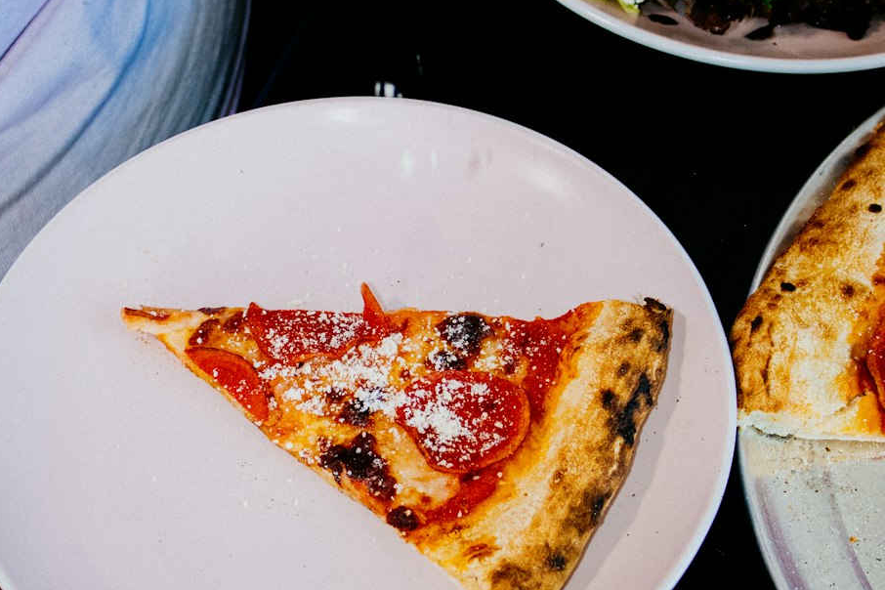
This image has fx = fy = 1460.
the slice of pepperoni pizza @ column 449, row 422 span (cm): 17.5
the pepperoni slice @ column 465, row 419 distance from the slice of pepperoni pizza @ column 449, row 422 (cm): 0.6
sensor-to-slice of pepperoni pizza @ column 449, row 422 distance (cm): 49.1
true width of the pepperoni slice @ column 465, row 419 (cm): 4.4
